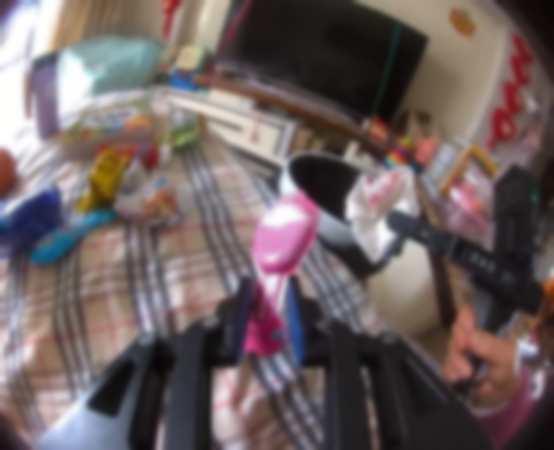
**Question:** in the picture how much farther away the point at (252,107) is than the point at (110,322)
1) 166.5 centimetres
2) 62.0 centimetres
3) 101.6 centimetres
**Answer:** 3

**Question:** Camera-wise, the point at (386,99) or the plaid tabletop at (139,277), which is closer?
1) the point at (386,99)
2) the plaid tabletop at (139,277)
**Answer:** 2

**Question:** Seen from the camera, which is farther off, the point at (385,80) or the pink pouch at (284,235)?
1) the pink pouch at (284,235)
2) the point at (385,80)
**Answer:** 2

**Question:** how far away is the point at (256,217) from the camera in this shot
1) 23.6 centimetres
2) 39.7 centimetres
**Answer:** 1

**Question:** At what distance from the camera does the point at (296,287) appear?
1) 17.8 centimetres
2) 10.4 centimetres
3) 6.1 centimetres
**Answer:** 2

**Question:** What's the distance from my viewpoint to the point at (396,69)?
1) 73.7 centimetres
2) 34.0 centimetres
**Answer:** 1

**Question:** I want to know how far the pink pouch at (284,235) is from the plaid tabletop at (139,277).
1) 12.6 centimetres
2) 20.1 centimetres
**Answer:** 1

